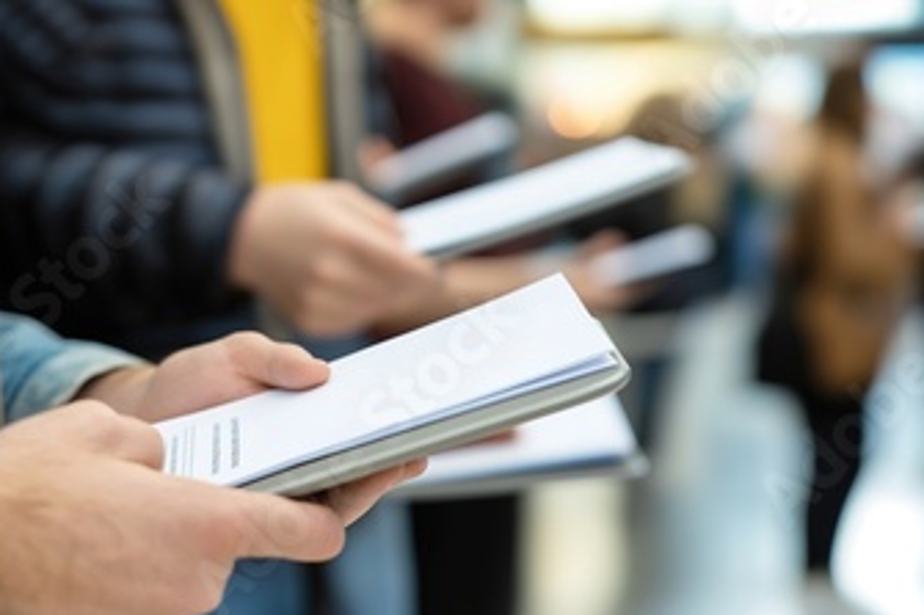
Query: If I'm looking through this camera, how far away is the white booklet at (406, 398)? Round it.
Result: 113 centimetres
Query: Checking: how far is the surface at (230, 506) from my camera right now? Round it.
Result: 108 centimetres
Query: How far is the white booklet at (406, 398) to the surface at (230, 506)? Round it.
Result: 11 centimetres
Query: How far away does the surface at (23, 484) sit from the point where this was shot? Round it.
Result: 107 centimetres
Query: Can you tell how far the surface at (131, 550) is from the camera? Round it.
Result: 107 centimetres
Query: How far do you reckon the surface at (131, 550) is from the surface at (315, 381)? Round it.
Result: 17 centimetres
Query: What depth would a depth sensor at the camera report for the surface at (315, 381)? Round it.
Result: 120 centimetres
